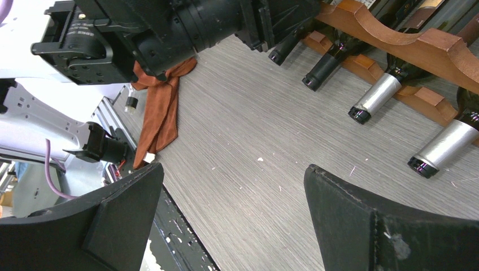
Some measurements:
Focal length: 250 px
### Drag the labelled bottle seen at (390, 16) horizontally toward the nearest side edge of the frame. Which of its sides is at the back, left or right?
Left.

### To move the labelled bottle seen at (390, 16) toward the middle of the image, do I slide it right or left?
Left.

